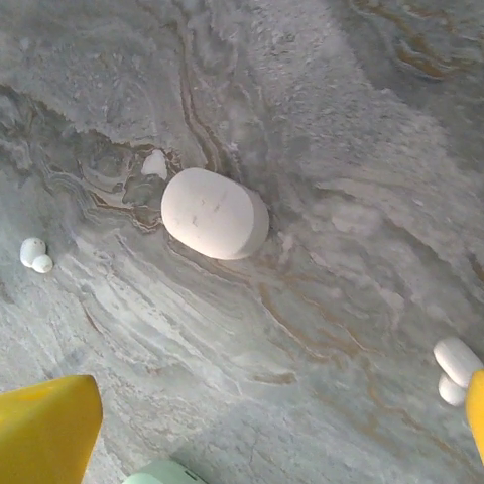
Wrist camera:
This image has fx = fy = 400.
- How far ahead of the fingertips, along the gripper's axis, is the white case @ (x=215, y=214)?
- 0.113 metres.
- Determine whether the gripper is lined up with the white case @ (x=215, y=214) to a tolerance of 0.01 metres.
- No.
